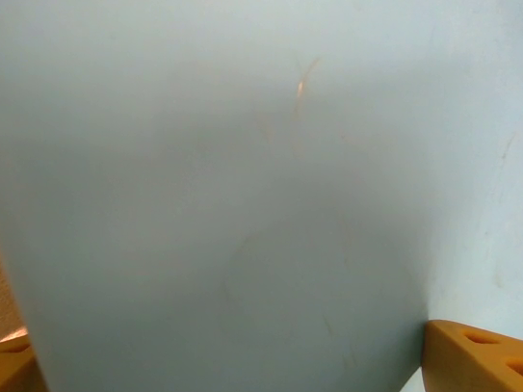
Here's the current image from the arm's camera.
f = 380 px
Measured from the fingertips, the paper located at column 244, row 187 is 4.2 cm away.
